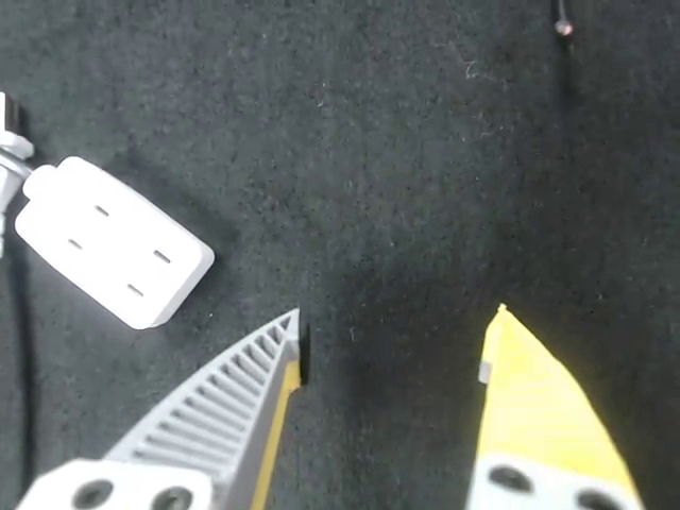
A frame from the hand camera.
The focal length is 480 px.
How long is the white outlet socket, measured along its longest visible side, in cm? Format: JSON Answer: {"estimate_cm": 6.0}
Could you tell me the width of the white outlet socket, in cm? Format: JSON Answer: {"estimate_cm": 3.1}
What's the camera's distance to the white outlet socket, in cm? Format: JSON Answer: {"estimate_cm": 13.9}
